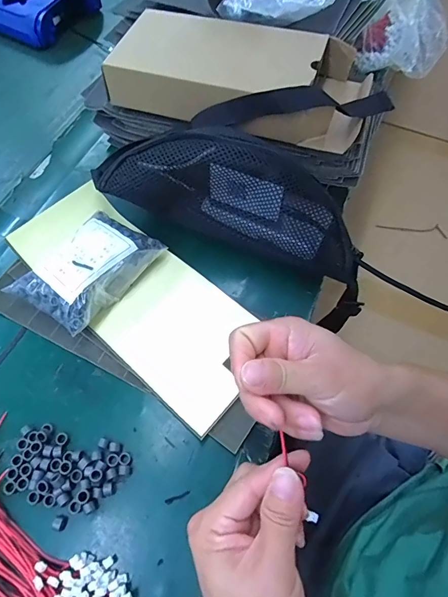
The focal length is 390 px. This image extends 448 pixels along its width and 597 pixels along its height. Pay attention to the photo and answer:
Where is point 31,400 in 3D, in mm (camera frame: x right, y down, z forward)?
(-181, 95, 354)

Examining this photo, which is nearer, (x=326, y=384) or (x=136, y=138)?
(x=326, y=384)

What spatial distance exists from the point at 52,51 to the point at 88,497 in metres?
0.691

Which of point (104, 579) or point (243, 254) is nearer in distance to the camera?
point (104, 579)

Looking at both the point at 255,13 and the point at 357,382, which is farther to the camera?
the point at 255,13

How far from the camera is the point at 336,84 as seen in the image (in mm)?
471

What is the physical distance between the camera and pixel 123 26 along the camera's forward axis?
517 millimetres

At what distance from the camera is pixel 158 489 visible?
329mm

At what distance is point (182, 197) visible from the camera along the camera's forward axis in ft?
1.325

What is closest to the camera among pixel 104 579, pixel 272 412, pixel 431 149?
pixel 272 412

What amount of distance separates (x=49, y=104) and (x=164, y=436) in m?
0.510

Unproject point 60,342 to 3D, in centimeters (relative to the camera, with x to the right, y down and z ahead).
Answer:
(-16.6, 4.4, 38.1)

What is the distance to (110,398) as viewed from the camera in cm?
36.2

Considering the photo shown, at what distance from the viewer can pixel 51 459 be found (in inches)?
12.86

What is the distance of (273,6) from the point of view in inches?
17.13

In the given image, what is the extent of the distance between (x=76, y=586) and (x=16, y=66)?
717 millimetres

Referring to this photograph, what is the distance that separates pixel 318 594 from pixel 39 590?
25.2cm

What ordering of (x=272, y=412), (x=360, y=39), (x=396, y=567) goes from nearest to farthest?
(x=272, y=412)
(x=396, y=567)
(x=360, y=39)

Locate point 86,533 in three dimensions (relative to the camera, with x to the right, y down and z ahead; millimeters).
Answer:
(-110, 185, 311)

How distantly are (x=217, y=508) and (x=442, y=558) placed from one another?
19.3 cm

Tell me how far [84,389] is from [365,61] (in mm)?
590

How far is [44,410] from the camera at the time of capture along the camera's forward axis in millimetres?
351

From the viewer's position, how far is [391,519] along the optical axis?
38.9 centimetres
